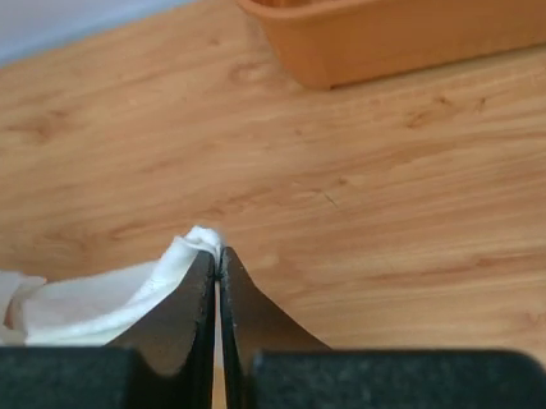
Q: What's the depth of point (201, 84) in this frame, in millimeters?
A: 655
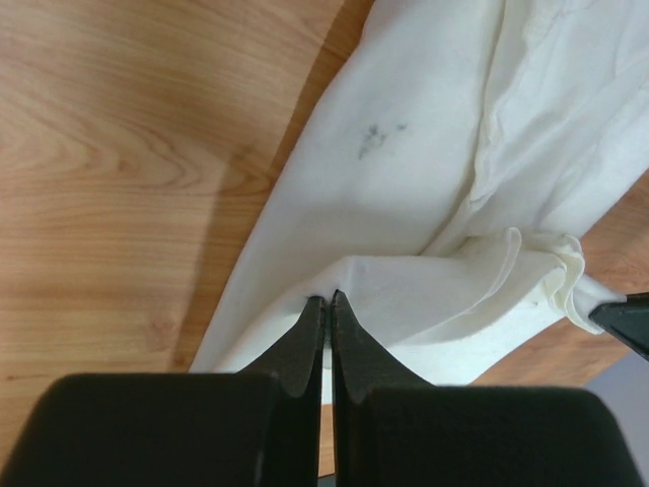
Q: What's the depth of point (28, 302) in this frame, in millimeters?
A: 164
